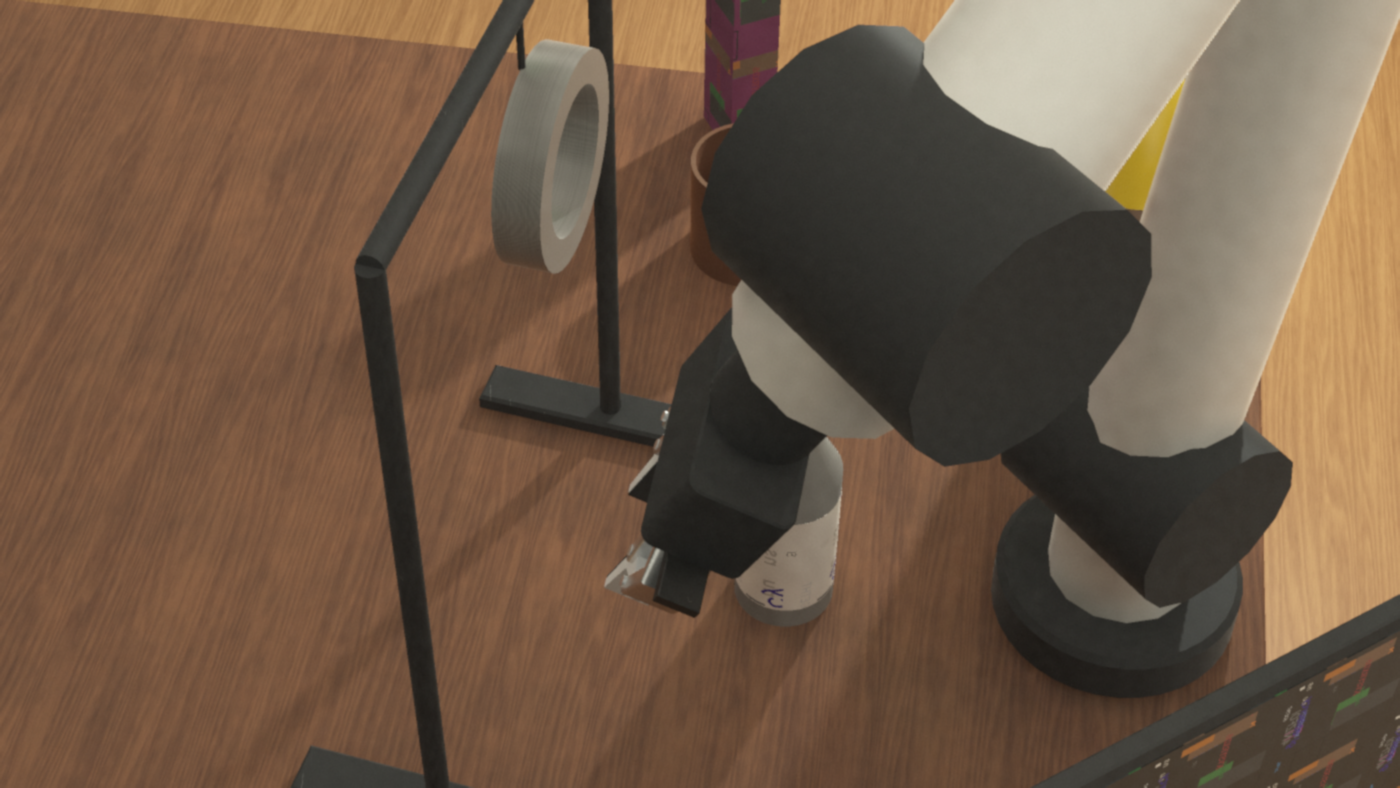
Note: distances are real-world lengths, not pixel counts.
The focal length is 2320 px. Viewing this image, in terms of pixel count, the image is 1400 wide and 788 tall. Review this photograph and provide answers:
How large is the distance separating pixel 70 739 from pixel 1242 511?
0.643 metres

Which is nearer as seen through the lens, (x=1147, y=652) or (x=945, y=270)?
(x=945, y=270)

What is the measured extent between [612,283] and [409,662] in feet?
0.973

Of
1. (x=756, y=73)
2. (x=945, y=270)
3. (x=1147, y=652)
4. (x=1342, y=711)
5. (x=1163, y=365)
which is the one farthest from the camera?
(x=756, y=73)

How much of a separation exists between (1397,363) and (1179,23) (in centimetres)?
161.4

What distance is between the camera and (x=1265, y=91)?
1035mm

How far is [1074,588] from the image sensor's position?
1282 mm

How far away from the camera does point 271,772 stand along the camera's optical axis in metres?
1.251

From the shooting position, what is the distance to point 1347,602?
2104 millimetres

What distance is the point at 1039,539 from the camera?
4.335ft

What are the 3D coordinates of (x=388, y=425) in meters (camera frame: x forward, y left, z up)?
(0.996, 0.134, -0.014)

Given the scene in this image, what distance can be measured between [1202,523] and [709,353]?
15.21 inches

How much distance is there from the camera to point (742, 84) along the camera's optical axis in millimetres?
1549

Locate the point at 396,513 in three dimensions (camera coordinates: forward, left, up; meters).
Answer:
(1.039, 0.136, -0.054)

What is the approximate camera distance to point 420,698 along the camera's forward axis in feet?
3.757

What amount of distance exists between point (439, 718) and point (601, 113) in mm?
313

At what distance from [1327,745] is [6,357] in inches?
36.16

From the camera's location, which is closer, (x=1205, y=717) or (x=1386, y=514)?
(x=1205, y=717)

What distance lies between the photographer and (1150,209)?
1125 mm

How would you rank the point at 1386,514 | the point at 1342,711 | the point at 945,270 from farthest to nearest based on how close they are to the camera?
the point at 1386,514, the point at 1342,711, the point at 945,270

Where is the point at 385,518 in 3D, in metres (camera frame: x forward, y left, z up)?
(1.372, 0.186, -0.074)

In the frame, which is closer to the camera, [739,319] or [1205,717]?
[1205,717]

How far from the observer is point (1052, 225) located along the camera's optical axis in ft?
2.390
